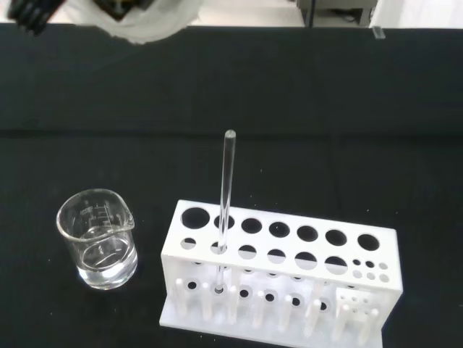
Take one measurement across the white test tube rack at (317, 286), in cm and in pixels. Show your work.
True span ≈ 22.4 cm
Edge pixels: (163, 263), (399, 295)
Span in pixels = √((399 - 163)² + (295 - 263)²) = 238 px
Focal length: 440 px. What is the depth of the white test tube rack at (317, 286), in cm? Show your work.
Distance = focal length × true span / span in pixels = 440 × 22.4 / 238 = 41.4 cm
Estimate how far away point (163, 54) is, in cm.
82.5
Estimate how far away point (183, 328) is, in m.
0.463
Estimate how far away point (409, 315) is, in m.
0.482
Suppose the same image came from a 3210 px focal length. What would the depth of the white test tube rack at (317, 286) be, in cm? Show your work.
Distance = focal length × true span / span in pixels = 3210 × 22.4 / 238 = 302.1 cm
